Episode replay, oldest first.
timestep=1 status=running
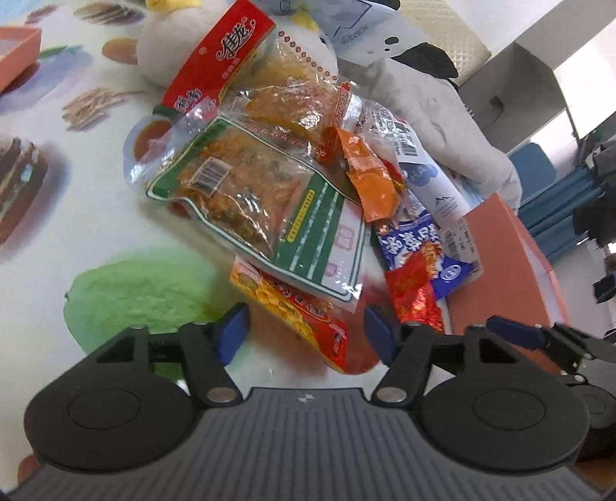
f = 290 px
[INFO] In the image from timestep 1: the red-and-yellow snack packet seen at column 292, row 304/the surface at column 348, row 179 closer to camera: red-and-yellow snack packet seen at column 292, row 304
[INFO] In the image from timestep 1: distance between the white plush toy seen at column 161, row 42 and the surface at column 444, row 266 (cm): 37.1
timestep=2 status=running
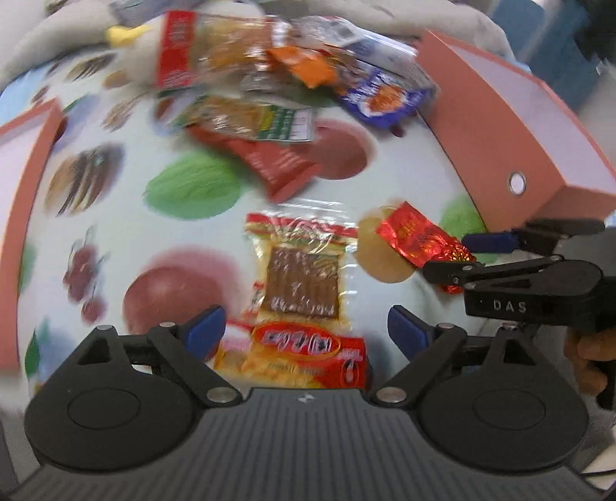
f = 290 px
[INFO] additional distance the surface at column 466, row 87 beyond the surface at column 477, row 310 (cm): 12.6
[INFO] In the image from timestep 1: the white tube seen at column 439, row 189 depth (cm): 37.8
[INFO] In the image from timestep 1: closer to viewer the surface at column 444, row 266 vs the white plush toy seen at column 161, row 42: white plush toy seen at column 161, row 42
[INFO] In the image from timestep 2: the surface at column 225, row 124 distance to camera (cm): 26.3
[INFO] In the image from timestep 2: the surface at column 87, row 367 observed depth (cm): 5.6
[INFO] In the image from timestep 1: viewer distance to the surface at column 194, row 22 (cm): 16.2
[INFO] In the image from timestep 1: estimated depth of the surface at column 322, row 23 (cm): 26.1
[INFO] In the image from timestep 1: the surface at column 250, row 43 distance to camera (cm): 18.6
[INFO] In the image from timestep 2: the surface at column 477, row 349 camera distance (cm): 8.0
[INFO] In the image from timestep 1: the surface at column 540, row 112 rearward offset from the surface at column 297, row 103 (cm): 115.8
